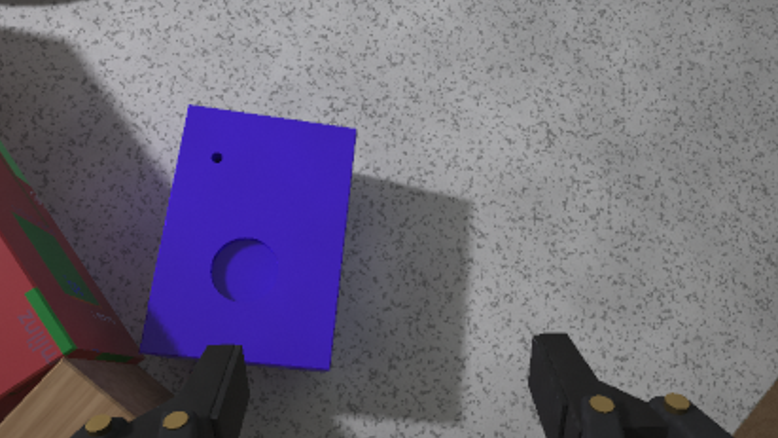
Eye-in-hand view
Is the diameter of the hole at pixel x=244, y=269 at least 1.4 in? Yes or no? no
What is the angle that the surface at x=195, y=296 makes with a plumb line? 90°
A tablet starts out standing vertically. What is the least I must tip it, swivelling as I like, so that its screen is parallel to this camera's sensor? 72°
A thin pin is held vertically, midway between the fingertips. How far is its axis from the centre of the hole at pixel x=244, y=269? 2.2 in
